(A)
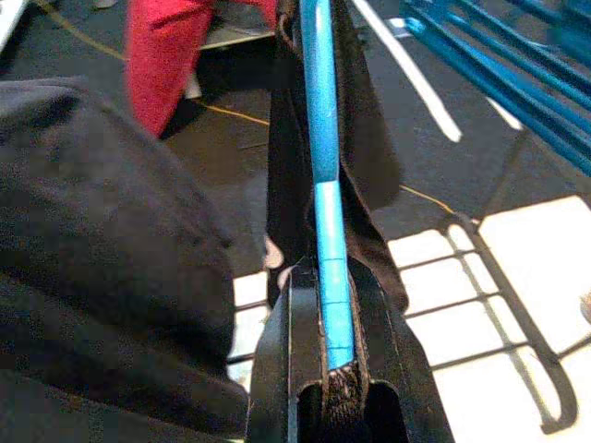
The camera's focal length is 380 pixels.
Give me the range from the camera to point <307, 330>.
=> 7.3 centimetres
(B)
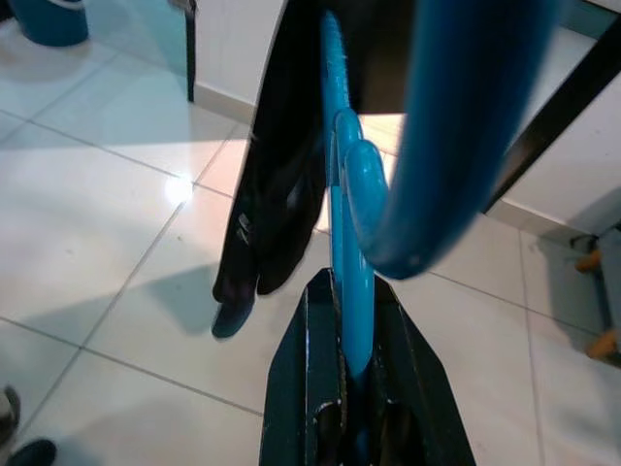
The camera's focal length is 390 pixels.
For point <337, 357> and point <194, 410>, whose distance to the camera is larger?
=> point <194, 410>
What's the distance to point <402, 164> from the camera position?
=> 6.0 centimetres
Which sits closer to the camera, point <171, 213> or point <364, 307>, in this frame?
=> point <364, 307>
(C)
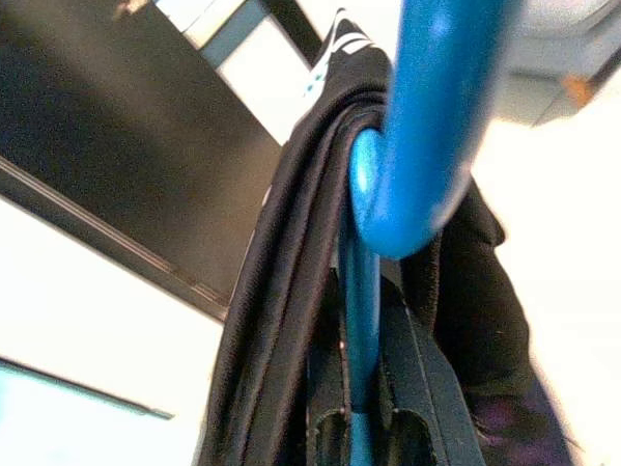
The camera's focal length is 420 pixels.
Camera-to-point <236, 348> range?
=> 7.6 centimetres
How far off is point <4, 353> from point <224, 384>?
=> 117.7 centimetres
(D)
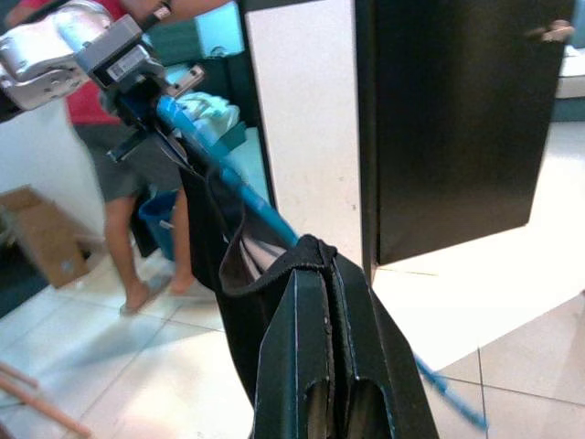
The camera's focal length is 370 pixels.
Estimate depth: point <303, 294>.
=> 8.1 centimetres
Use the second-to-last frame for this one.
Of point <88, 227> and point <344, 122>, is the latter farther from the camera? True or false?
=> false
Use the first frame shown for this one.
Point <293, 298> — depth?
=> 8.0 centimetres
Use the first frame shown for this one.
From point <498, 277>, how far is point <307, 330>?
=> 94.5 centimetres
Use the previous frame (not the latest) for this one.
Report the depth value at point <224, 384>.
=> 7.6 centimetres
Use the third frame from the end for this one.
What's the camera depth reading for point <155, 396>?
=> 84.1 centimetres
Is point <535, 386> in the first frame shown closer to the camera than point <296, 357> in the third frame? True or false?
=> false
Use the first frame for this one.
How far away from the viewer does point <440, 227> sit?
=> 97.0 centimetres
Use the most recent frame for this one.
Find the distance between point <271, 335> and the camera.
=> 7.3 centimetres
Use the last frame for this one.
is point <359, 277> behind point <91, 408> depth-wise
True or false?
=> false
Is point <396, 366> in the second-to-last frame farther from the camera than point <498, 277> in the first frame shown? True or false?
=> false
